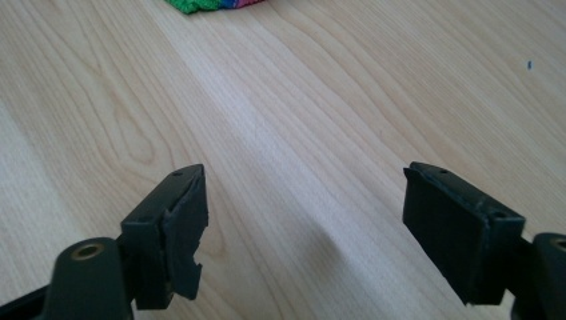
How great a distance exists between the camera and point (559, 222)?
16.4 cm

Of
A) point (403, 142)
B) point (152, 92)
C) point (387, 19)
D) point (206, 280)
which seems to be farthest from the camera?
point (387, 19)

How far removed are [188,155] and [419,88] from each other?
0.145 meters

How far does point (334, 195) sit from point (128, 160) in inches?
3.72

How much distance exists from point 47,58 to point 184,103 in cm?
6.6

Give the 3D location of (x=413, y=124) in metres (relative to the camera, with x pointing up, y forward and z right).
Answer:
(0.020, 0.169, 0.076)

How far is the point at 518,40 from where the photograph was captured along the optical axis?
0.744ft

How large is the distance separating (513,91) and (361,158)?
0.138 m

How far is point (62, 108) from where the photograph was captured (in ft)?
0.421

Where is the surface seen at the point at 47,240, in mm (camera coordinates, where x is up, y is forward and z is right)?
(-30, 108, -88)

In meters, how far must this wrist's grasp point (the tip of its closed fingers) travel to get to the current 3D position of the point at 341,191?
0.037

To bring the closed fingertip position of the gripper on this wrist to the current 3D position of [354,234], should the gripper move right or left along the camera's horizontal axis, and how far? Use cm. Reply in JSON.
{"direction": "right", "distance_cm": 2.5}

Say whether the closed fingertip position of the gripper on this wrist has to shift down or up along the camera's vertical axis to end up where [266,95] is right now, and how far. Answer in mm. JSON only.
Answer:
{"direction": "up", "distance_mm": 41}

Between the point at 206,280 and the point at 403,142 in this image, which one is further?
the point at 403,142

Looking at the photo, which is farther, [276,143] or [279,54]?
[279,54]

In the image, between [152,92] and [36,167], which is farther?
[152,92]

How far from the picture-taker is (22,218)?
0.358 feet

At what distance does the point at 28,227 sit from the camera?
10.8 cm

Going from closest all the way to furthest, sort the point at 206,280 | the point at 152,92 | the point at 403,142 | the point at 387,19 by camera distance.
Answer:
the point at 206,280
the point at 152,92
the point at 403,142
the point at 387,19

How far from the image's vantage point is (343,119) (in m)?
0.159

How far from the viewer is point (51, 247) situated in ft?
0.353

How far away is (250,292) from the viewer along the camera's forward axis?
0.116m

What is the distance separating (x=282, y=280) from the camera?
12.1 cm

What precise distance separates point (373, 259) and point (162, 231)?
0.101 metres

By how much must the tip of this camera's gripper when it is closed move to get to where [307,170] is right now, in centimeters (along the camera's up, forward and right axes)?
(0.2, 3.0, 0.3)

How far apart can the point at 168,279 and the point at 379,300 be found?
0.319 feet

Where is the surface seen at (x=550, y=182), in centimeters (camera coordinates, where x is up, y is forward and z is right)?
(-1.3, 17.4, 16.2)
